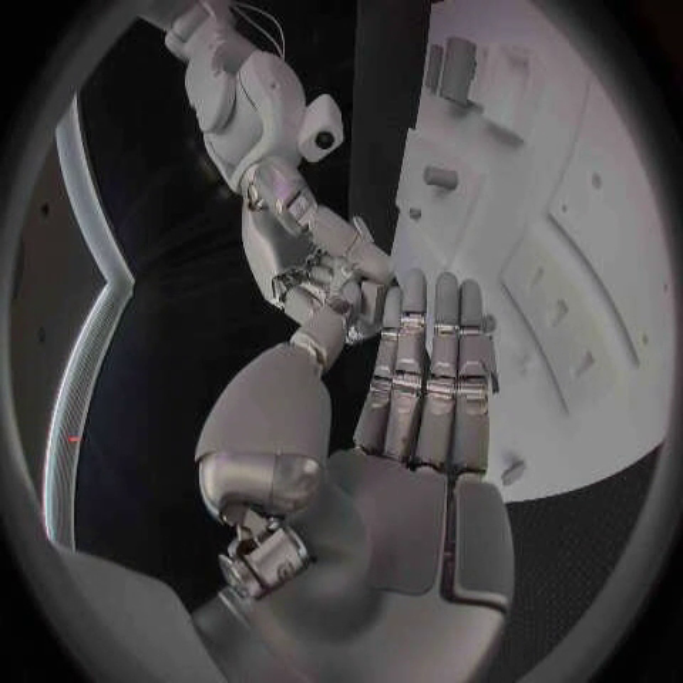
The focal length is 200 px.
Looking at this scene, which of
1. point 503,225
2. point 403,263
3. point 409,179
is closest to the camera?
point 503,225

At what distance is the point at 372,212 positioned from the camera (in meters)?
0.46

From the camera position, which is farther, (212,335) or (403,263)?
(212,335)

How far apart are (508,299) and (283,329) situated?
876 millimetres

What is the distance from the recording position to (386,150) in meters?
0.31

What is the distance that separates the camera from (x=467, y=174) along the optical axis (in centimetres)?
14.3

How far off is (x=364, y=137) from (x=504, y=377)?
0.52 meters

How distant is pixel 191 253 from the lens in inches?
47.88

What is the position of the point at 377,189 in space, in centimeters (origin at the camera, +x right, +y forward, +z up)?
(7.7, 39.9, 28.3)

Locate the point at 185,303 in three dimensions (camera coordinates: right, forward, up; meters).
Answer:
(-1.045, 1.011, 0.195)

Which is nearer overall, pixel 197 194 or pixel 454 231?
pixel 454 231

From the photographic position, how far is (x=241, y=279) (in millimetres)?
1105

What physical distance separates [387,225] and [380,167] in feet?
0.36

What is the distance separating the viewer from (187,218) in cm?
102.8

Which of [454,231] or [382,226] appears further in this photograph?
[382,226]

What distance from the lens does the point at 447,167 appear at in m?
0.17

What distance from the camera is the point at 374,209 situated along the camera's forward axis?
44.0 cm

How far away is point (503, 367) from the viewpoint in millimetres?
158

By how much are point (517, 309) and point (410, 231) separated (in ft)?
0.69

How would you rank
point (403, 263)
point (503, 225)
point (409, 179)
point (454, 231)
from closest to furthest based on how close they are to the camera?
point (503, 225) < point (454, 231) < point (409, 179) < point (403, 263)

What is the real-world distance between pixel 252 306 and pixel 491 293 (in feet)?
3.43

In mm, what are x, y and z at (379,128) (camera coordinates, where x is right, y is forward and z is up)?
(73, 314, 361)

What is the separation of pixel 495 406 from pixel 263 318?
968mm
